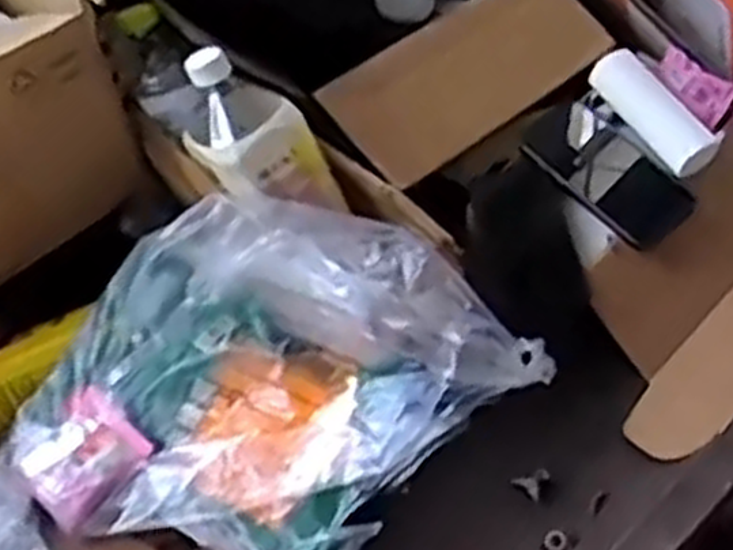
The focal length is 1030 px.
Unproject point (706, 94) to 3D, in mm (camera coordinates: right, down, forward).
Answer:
(322, -172, 939)

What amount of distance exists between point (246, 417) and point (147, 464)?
0.259 ft

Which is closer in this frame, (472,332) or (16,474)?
(472,332)

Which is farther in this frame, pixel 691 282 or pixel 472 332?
pixel 691 282

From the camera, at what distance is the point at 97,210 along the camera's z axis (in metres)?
0.959

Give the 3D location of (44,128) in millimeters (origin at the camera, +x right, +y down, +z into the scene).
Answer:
(-242, -116, 872)

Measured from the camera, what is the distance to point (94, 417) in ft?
2.826

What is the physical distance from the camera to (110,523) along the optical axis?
0.848 m

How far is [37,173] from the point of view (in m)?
0.898

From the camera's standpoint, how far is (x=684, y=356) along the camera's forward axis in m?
0.895

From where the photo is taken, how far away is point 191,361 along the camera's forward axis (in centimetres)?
86.4

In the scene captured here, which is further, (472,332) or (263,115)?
(263,115)

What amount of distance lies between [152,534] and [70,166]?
30.1 cm

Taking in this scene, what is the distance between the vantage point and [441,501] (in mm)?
846

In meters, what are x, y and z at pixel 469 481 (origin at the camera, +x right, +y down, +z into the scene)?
(0.086, 0.167, 0.854)

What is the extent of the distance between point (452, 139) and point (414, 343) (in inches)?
10.40

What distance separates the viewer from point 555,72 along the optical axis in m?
0.985

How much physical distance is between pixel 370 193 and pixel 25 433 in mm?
320

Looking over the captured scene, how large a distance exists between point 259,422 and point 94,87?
0.296 meters

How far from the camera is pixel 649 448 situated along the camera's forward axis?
874 millimetres

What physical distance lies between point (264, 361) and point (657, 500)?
0.336 m
